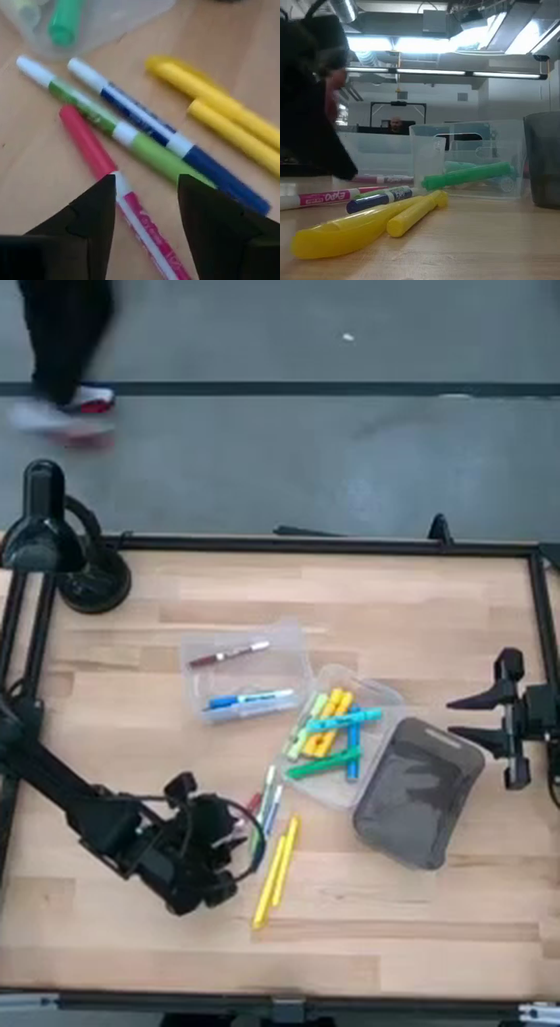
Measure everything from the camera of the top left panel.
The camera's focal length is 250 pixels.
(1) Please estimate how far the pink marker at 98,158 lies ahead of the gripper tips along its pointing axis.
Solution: The pink marker at 98,158: 23 mm.
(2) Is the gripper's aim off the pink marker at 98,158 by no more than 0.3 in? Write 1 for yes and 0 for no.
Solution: 0
